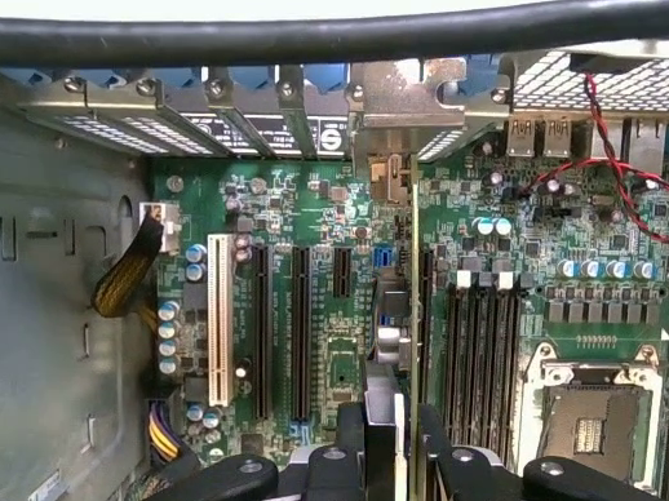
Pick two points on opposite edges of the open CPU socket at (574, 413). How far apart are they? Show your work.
Actual size ≈ 7.8 cm
Edge pixels: (519, 411), (659, 418)
Size in pixels = √((659 - 519)² + (418 - 411)²) = 140 px
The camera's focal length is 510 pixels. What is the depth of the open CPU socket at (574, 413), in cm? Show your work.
Distance = focal length · actual size / size in pixels = 510 · 7.8 / 140 = 28.4 cm
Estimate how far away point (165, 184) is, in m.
0.257
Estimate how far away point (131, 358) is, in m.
0.249
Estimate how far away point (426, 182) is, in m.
0.258
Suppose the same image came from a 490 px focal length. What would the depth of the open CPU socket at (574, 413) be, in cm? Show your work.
Distance = focal length · actual size / size in pixels = 490 · 7.8 / 140 = 27.3 cm
